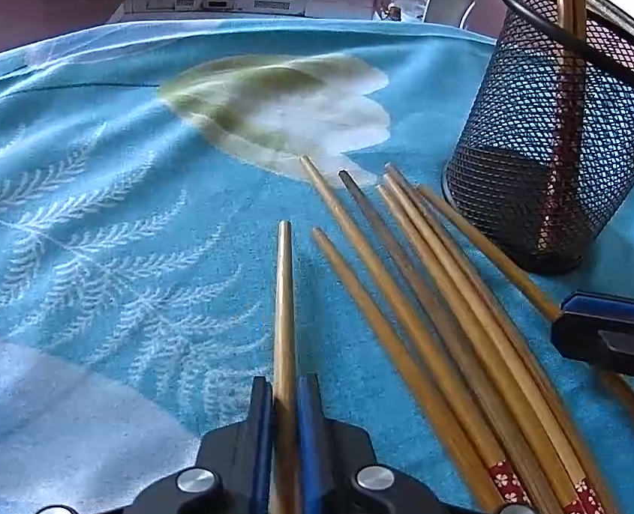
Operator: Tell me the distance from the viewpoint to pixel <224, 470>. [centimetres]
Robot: 8.3 cm
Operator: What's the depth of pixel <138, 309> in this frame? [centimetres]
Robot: 13.9 cm
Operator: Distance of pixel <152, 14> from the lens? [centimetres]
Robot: 197.2 cm
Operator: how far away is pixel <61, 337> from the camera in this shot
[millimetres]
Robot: 127 mm
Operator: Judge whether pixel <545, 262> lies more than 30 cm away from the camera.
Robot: nope
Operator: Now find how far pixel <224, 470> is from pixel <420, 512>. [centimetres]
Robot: 3.9 cm
